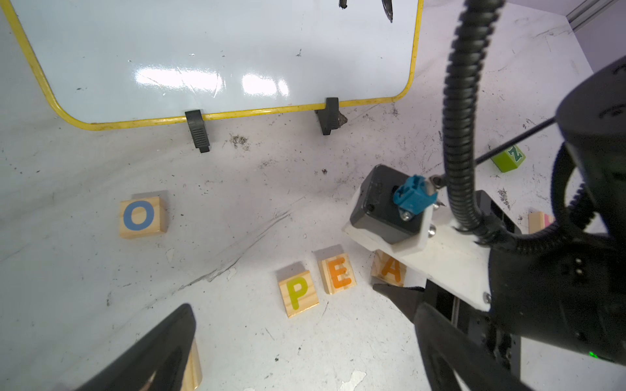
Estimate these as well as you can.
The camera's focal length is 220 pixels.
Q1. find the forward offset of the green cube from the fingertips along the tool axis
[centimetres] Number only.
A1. 22.6

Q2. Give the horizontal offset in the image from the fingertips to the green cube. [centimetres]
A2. right 27.8

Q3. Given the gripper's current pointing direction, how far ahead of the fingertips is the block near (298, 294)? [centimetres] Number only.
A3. 7.6

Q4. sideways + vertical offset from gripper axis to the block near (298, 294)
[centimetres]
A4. left 0.8; down 7.7

